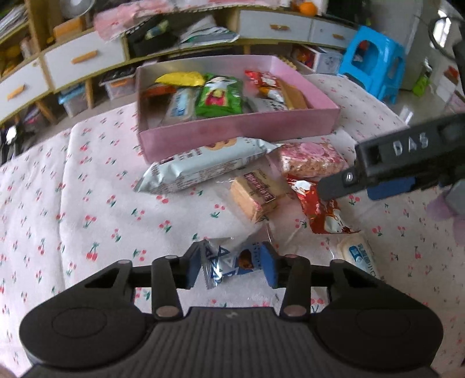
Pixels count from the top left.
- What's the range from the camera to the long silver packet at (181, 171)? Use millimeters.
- Close to 181 mm.
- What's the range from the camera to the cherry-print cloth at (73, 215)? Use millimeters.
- Close to 180 mm.
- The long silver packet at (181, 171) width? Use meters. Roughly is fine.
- Something like 0.03 m.
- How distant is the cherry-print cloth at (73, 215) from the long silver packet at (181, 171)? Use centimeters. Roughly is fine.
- approx 13 cm
